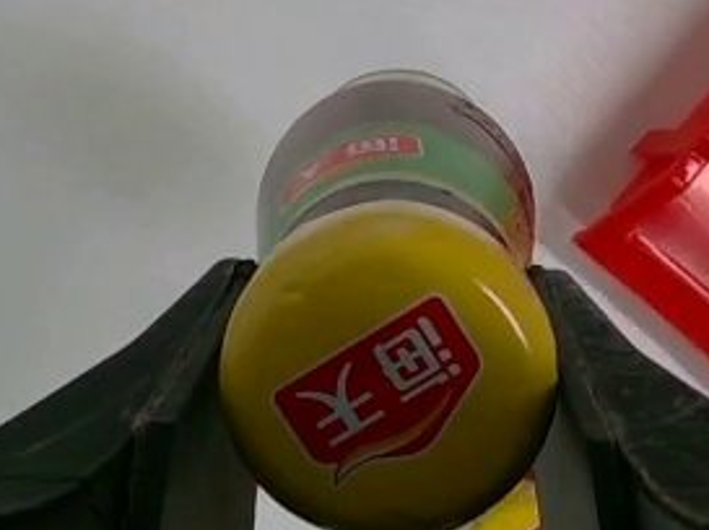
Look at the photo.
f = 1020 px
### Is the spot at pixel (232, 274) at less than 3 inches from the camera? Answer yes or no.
no

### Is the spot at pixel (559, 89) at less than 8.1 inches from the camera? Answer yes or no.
no

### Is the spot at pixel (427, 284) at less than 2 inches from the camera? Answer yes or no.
no

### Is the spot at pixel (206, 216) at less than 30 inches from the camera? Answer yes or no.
yes

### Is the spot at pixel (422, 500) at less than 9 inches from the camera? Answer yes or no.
yes

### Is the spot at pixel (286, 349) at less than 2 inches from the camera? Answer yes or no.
no

